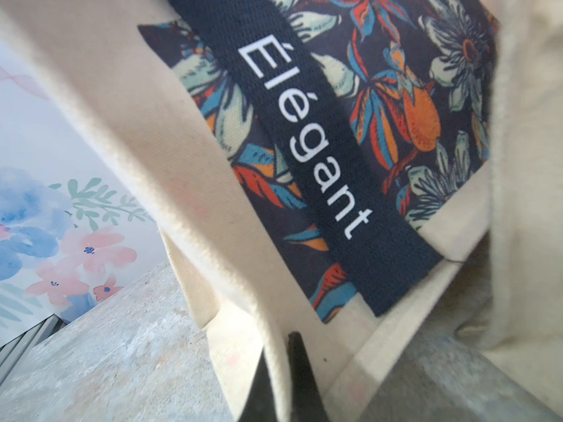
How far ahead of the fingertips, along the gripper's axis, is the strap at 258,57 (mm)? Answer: 58
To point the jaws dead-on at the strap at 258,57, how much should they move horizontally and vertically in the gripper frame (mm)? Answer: 16 to the left, then 97 up
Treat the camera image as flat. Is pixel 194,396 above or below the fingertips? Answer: below
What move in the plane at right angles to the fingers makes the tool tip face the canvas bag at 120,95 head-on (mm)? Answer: 57 to the left, then 85 up
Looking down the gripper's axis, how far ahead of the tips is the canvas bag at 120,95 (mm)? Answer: 21
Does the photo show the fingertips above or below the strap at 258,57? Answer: below
